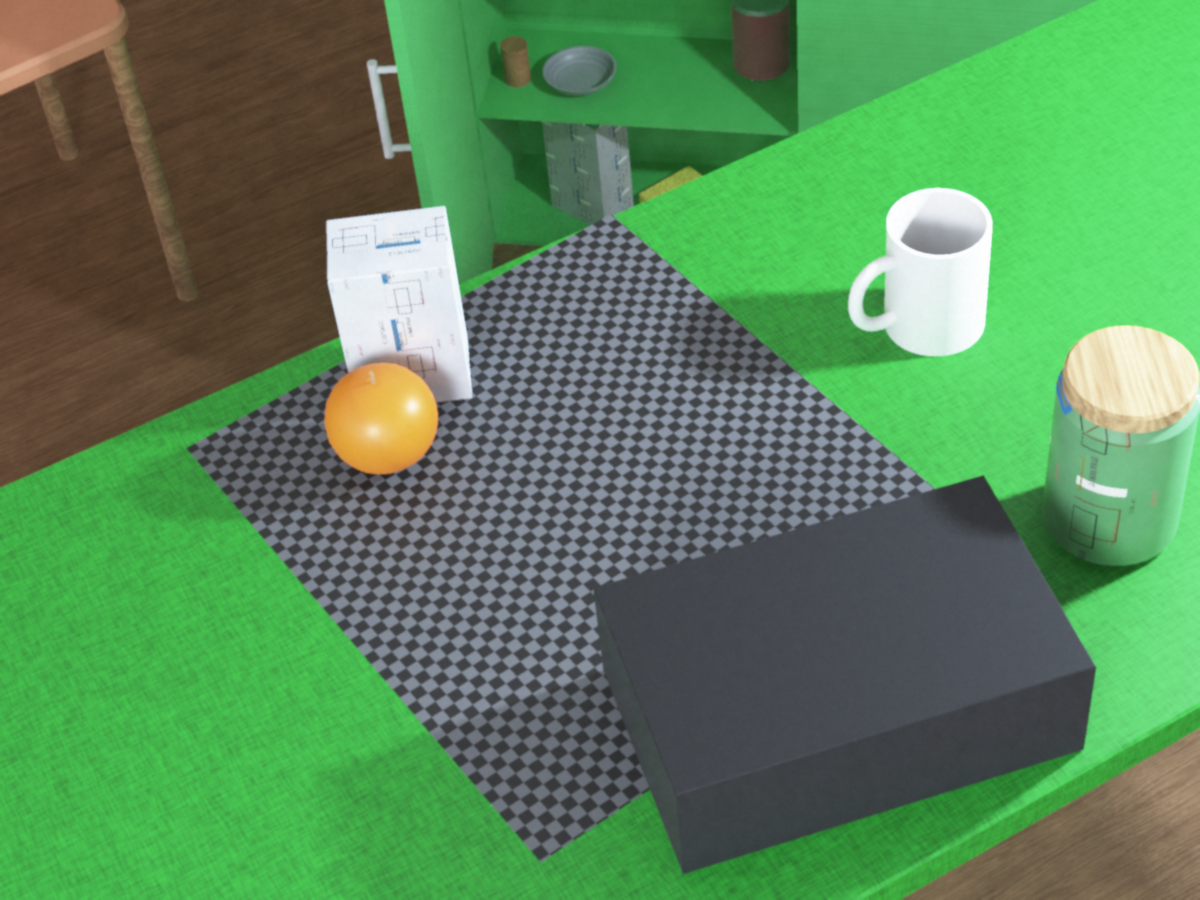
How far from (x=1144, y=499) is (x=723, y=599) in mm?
278

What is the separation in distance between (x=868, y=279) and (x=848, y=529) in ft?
0.774

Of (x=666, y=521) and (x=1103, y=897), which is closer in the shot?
(x=666, y=521)

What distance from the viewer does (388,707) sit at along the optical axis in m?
1.403

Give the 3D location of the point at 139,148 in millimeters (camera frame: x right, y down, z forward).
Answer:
(-583, -382, 2788)

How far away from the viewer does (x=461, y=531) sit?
1.498m

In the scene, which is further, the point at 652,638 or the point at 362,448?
the point at 362,448

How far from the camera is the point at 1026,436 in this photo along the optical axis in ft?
4.980

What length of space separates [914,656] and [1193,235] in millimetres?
515

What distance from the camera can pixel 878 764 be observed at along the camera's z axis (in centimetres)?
128.3

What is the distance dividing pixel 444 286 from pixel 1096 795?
1.168 m

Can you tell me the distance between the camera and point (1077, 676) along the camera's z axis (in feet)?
4.201

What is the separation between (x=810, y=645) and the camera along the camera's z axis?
130.5 cm

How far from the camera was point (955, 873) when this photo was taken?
2302 mm

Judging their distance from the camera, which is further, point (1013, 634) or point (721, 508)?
point (721, 508)

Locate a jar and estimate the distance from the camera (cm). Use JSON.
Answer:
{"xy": [1120, 445], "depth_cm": 134.5}

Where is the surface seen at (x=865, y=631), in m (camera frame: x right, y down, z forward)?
(0.158, 0.108, 1.309)

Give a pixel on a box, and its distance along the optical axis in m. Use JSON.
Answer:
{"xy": [841, 671], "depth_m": 1.290}

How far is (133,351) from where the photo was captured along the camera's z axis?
292.7 cm
